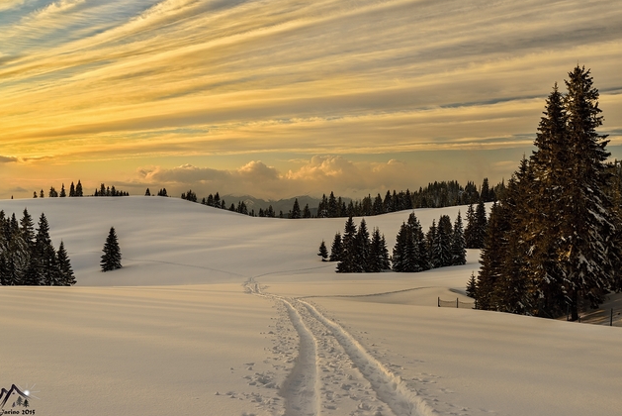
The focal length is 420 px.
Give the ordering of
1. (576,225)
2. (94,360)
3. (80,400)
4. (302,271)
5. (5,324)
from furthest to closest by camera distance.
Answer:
(302,271), (576,225), (5,324), (94,360), (80,400)

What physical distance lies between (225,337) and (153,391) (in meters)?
5.96

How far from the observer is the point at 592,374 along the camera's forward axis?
10.9 m

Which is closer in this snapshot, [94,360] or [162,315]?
[94,360]

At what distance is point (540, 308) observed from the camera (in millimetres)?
34380

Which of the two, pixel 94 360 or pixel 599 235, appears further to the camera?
pixel 599 235

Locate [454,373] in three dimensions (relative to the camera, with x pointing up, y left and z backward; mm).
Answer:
(-4151, -3588, -10620)

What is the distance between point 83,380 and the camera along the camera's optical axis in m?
8.47

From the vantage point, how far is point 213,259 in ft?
254

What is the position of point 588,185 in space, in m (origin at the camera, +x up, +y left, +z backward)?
(1.53, -19.15, -29.29)

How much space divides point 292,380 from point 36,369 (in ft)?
18.0

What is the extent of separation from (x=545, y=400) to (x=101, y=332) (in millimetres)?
12568

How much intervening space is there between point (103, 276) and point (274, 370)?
6722cm

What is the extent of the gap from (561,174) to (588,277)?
23.8 ft

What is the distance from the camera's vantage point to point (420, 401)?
8.41m

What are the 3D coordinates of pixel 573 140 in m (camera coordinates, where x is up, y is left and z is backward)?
(4.75, -18.42, -29.87)

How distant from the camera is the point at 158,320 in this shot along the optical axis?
16.9 meters

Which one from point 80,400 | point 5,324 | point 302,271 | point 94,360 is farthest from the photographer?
point 302,271

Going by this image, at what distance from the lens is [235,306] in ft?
78.9

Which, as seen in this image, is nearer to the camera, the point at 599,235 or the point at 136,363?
the point at 136,363

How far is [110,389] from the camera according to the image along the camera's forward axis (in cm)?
809

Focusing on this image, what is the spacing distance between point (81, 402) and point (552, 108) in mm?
34915

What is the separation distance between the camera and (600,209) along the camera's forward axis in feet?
95.0
